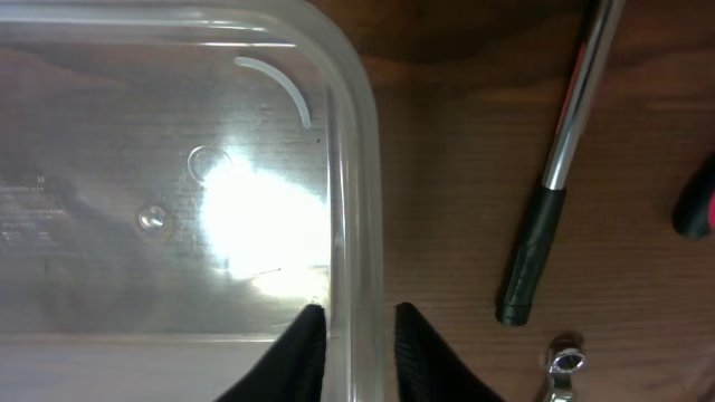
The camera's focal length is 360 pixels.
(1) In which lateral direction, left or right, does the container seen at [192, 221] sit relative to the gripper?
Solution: left
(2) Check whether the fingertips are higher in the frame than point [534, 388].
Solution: yes
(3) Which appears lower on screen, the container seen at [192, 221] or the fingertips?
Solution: the fingertips
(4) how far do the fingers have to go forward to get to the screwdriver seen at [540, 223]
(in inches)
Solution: 2.9 in
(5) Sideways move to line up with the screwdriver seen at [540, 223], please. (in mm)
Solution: 85 mm right
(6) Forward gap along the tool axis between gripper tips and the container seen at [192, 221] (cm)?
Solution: 8.2 cm
